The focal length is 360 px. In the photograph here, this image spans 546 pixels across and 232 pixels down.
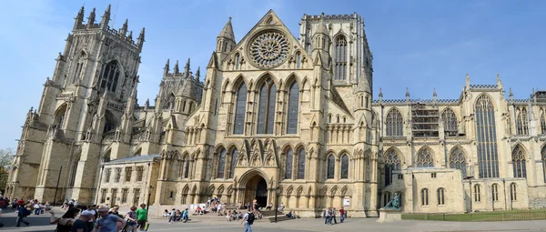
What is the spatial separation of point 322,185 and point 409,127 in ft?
87.7

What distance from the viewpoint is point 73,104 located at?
57250mm

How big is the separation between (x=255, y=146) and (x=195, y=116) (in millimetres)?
7361

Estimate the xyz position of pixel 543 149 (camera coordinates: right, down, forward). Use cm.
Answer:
(3720, 463, 4931)

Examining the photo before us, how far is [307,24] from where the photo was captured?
6488cm

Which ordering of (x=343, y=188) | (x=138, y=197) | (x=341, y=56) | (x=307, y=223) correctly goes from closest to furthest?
1. (x=307, y=223)
2. (x=343, y=188)
3. (x=138, y=197)
4. (x=341, y=56)

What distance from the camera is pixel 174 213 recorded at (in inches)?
1070

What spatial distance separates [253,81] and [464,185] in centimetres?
2869

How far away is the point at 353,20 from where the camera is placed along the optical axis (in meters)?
63.7

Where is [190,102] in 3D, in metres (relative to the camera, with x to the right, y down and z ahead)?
(-8.99, -1.49, 39.19)

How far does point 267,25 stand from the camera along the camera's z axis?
1529 inches

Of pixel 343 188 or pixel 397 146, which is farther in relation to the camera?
pixel 397 146

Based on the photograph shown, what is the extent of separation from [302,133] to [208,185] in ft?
34.2

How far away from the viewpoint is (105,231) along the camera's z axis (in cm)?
795

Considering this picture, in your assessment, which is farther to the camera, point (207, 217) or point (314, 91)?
point (314, 91)

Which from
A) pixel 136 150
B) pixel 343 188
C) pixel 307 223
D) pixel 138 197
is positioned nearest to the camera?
pixel 307 223

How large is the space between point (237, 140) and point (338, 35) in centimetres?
3519

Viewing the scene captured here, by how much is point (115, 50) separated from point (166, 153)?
40072 mm

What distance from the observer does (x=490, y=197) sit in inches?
1651

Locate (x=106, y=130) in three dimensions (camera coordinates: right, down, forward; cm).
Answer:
(-2885, 252, 6200)

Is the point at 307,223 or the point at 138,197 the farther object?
the point at 138,197

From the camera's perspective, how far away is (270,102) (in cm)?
3738

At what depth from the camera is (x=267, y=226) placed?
947 inches
